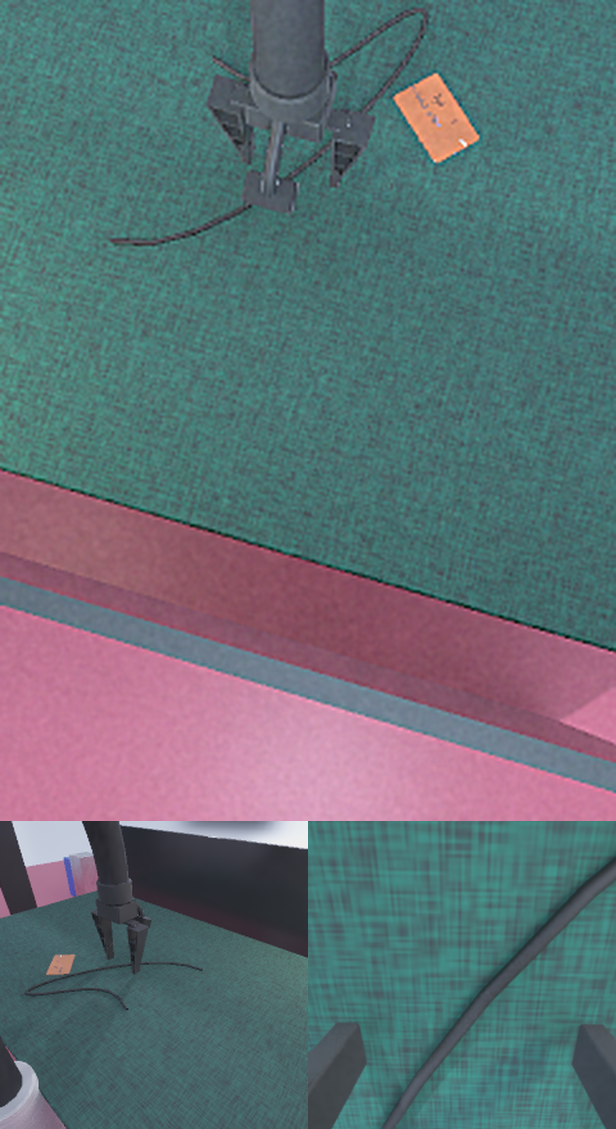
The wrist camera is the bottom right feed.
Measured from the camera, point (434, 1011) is 4.1 inches away.
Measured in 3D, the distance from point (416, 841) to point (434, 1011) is 2.5 inches.
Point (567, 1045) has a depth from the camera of 4.3 inches.
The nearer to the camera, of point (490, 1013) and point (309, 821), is point (309, 821).
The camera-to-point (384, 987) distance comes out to 4.0 inches.
